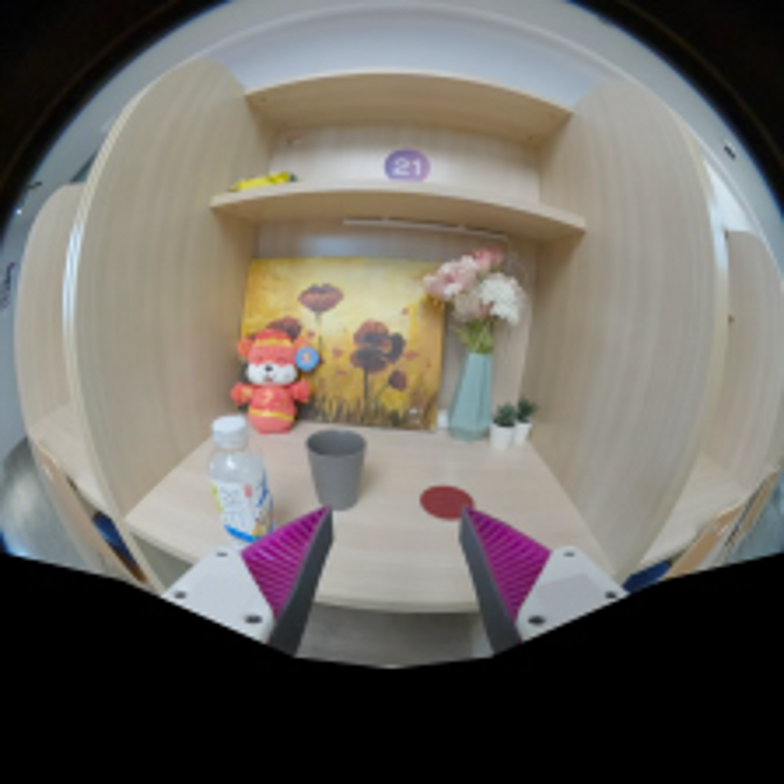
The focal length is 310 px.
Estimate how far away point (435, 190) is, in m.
0.44
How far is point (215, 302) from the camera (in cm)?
56.9
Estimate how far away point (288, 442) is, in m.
0.62
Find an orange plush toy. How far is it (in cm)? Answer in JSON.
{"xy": [274, 376], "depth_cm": 60.6}
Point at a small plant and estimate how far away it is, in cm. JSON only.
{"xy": [512, 418], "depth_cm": 64.7}
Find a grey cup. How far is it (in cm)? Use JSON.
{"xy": [337, 467], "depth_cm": 39.4}
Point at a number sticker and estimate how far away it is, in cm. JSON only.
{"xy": [407, 166], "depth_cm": 62.3}
